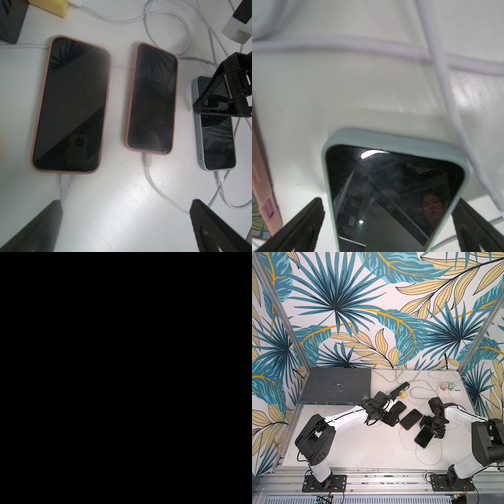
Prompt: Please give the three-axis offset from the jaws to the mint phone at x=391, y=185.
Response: The move is 0.2 centimeters right, 2.6 centimeters up and 0.8 centimeters back.

